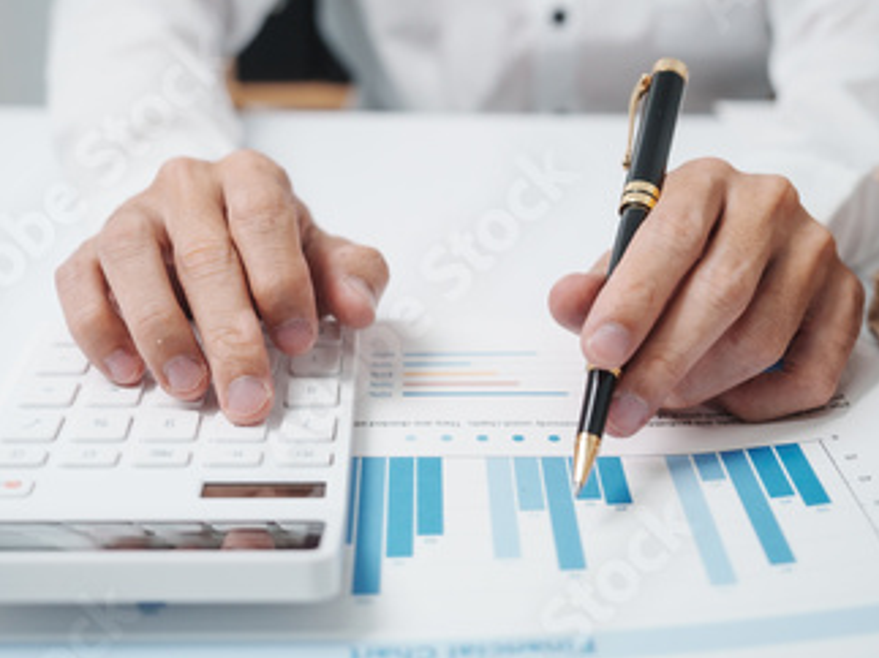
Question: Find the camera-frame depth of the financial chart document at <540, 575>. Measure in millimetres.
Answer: Close to 334 millimetres.

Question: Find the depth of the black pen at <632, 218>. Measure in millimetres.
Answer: Close to 400 millimetres.

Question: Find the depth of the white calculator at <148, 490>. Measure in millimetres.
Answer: Close to 349 millimetres.

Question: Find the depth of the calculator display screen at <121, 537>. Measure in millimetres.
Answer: Close to 331 millimetres.

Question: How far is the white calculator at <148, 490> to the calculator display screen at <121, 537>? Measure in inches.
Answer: Around 0.8 inches, point to point.

